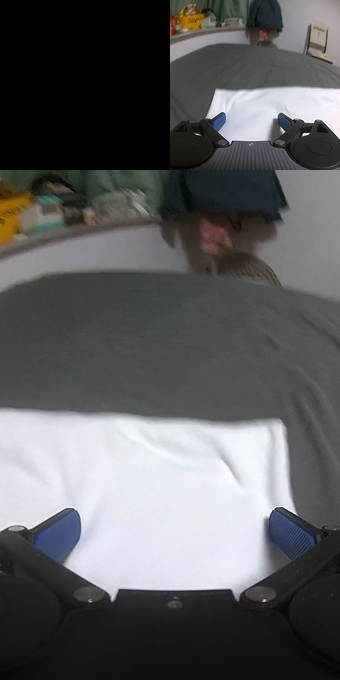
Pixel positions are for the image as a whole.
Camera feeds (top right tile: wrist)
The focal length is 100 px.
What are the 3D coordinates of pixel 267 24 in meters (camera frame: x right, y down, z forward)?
(0.205, -0.934, 1.314)

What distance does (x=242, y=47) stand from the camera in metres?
0.622

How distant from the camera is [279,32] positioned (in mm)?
1601

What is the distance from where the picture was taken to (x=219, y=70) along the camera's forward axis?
301 millimetres

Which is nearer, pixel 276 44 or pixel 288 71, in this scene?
pixel 288 71

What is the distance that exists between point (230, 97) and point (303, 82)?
222 millimetres

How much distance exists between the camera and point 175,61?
0.382m

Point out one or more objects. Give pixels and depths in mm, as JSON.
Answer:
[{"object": "yellow box", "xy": [190, 22], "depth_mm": 772}, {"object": "dark grey bed", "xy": [238, 68], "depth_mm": 324}, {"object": "dark jacket", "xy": [264, 14], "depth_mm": 1213}, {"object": "pale chair", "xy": [317, 43], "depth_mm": 1464}, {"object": "curved ledge", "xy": [198, 34], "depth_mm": 619}, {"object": "white garment", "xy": [277, 104], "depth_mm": 188}]

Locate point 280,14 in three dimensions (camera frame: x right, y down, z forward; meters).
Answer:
(0.424, -1.148, 1.237)

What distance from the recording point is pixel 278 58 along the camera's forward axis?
0.468 metres

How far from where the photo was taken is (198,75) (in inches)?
10.61

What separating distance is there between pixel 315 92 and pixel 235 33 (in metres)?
1.268

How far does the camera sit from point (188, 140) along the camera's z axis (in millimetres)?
50

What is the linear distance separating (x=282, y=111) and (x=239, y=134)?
0.292ft

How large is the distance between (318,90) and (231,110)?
23.8 cm

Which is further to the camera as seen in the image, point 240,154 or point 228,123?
point 228,123

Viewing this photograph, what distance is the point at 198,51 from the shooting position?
53.0 cm

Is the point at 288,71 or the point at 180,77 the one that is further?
the point at 288,71
